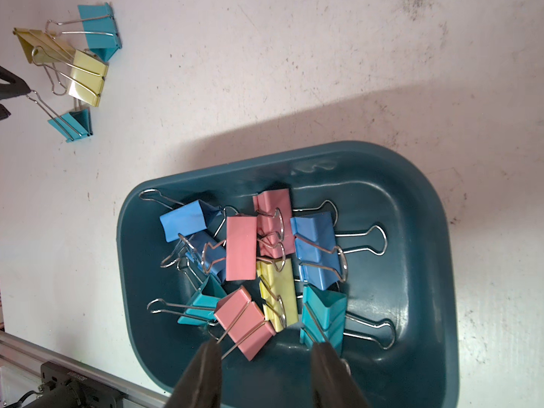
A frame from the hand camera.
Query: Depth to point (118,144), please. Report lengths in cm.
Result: approx. 31.8 cm
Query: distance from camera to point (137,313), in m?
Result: approx. 0.231 m
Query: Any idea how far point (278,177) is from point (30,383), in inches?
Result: approx. 23.6 in
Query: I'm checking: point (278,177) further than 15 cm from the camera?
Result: yes
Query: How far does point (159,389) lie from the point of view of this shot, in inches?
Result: approx. 12.1 in
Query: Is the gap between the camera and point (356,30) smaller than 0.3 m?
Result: yes
